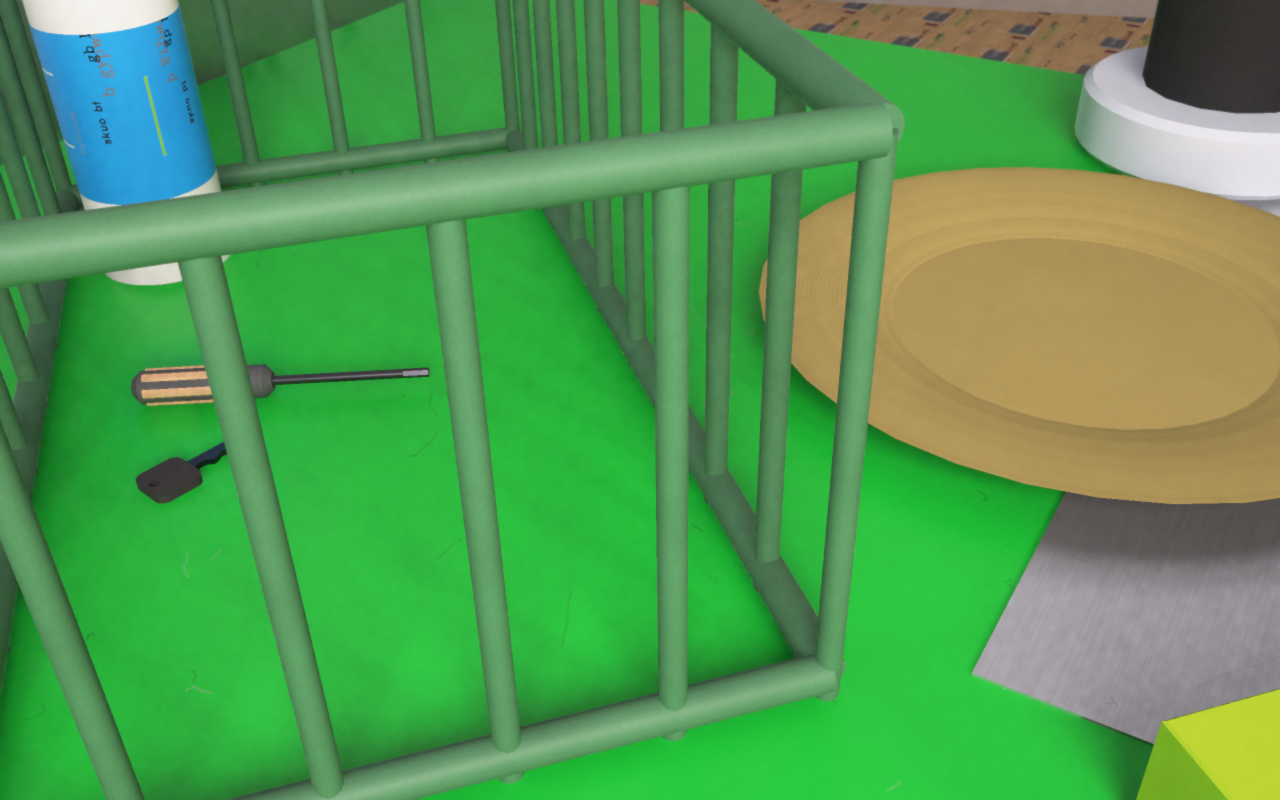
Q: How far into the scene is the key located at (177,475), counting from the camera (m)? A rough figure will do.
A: 0.44
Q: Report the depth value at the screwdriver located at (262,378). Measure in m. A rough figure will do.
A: 0.47
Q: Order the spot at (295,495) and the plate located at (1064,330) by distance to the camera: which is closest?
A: spot at (295,495)
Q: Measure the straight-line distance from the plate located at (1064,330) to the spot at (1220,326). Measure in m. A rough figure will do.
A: 0.06
